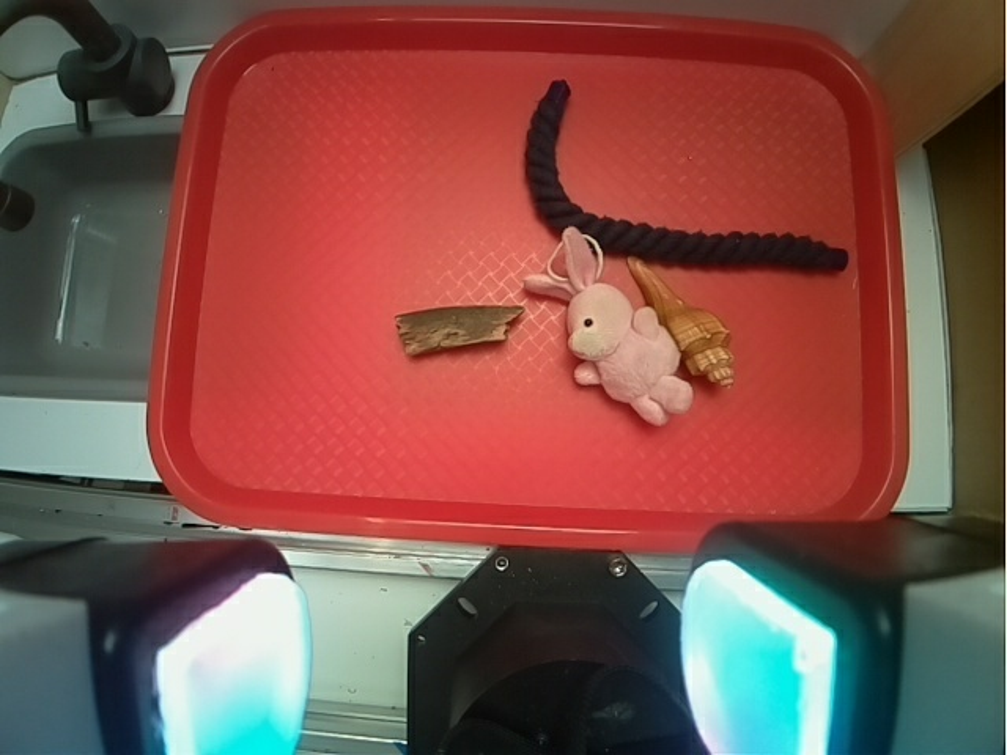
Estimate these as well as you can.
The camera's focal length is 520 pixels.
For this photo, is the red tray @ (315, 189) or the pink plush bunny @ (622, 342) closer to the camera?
The pink plush bunny
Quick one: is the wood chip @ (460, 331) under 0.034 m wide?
Yep
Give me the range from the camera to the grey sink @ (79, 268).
About 0.310 m
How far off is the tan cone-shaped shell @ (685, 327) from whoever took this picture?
About 0.261 m
